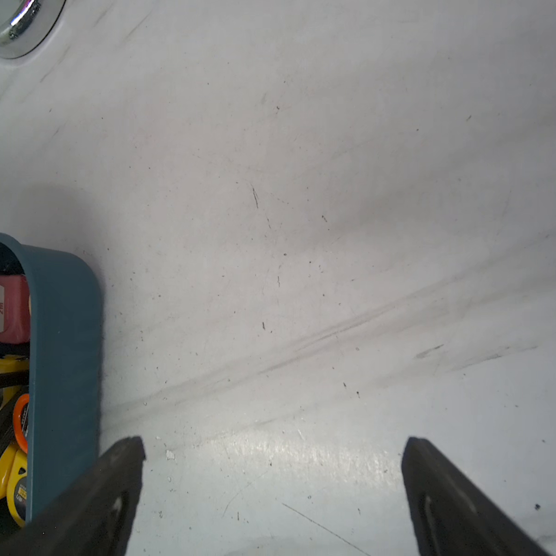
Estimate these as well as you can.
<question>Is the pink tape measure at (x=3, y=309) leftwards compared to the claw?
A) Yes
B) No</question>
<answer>A) Yes</answer>
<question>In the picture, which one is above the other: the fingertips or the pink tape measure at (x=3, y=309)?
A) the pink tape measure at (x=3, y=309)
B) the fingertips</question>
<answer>A) the pink tape measure at (x=3, y=309)</answer>
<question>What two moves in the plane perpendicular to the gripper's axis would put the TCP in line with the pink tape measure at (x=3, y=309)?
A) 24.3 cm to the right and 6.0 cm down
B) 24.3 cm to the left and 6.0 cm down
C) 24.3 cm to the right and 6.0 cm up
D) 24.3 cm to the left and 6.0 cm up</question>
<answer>B) 24.3 cm to the left and 6.0 cm down</answer>
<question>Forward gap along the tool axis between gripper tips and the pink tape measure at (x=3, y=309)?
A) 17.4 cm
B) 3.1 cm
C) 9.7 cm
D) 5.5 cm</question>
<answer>A) 17.4 cm</answer>
